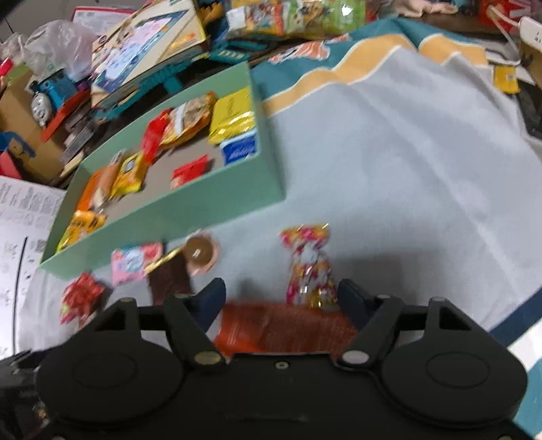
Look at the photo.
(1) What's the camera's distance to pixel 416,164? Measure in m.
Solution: 0.198 m or so.
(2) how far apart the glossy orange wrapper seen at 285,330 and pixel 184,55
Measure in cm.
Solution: About 54.4 cm apart.
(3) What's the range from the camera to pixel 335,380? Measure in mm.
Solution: It's 48 mm away.
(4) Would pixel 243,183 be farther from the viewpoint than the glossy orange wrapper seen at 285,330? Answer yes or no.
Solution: yes
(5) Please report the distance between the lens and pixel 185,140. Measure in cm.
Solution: I'd estimate 32.5 cm.
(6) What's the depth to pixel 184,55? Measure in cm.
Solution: Pixel 184,55 sits about 42.0 cm away.
